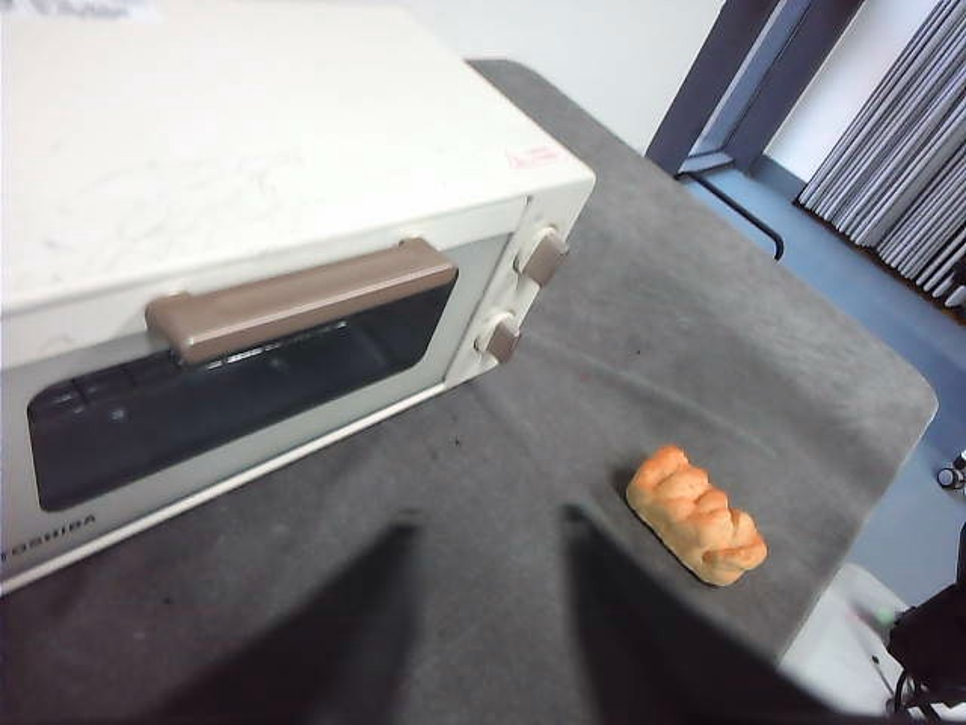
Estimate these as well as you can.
Edge to edge, the bread spans 5.9 centimeters.
From the lens, the bench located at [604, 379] is about 62.4 centimeters away.
The camera sees the bread at a depth of 49.3 centimeters.
As the crow flies, the bench to the bread located at [696, 515] is 16.7 centimeters.
